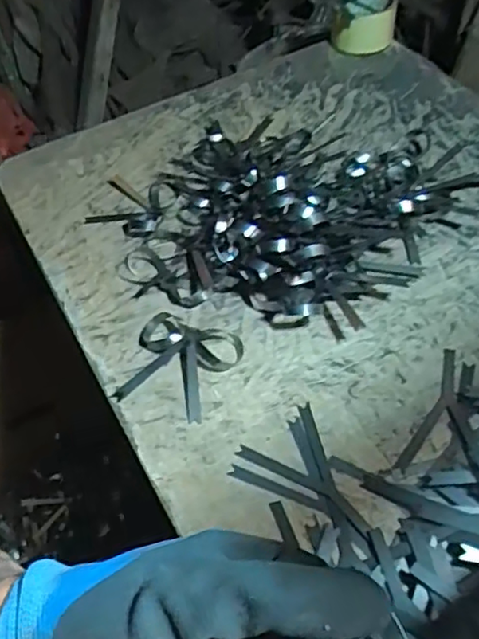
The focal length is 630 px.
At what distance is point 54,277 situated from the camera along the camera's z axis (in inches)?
23.92

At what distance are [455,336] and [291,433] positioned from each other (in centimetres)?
17.2

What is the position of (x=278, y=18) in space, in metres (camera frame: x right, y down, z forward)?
(0.091, -0.708, 1.537)

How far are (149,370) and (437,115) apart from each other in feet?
1.538

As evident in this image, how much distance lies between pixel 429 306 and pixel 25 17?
140.4 centimetres

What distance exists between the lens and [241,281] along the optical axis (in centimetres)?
58.3

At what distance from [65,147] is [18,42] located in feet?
3.541

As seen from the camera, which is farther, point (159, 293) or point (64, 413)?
point (64, 413)

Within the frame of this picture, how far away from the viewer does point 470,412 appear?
0.498 m

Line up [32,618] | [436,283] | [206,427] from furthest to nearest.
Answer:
[436,283]
[206,427]
[32,618]

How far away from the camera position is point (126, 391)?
0.522 meters

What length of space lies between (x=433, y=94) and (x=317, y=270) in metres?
0.345

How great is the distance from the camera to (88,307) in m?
0.585

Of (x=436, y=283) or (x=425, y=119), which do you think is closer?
(x=436, y=283)

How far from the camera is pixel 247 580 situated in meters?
0.223

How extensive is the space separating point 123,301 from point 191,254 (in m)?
0.080

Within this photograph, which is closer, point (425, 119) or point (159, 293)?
point (159, 293)

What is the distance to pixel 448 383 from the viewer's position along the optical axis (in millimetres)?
520

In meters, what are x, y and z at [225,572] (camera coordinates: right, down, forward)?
(-0.005, 0.093, 0.228)

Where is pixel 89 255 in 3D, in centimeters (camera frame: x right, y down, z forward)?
(-14.7, -6.3, 62.3)

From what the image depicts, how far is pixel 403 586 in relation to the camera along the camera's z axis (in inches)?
16.50

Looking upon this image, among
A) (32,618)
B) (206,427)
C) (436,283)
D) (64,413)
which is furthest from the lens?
(64,413)

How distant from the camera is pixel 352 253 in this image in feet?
1.946
